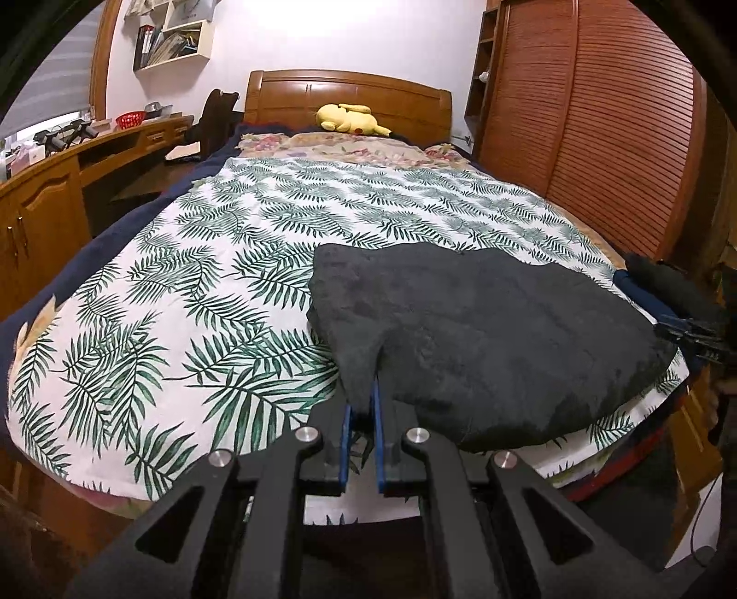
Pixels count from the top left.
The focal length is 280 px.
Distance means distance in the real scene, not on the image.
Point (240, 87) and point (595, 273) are 223.1 centimeters apart.
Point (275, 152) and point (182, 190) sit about 64.3 centimeters from each other.
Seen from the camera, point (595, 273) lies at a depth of 55.8 centimeters.
